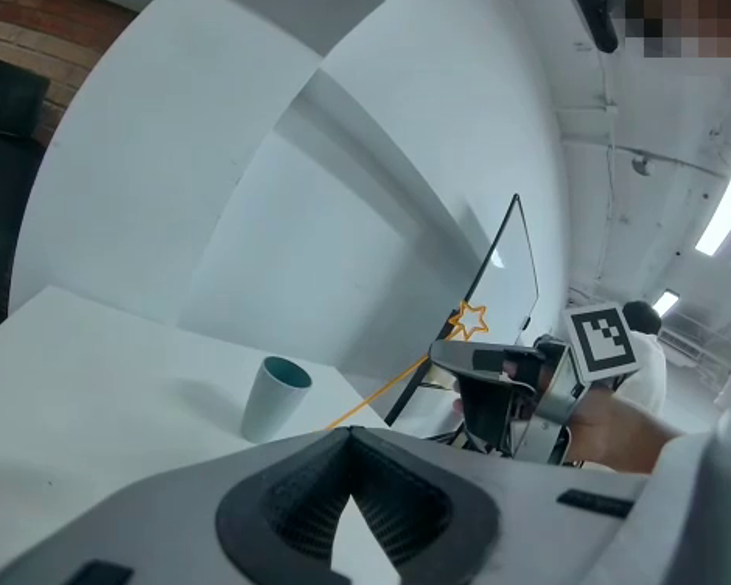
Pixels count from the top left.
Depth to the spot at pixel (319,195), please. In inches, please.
about 28.9 in

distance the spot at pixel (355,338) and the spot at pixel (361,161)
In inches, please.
about 28.3 in

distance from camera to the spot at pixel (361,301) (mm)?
about 987 mm

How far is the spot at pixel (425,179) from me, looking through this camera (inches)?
about 30.7 in

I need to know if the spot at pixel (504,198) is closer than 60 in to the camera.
yep

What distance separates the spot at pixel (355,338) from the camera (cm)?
about 103.9 cm

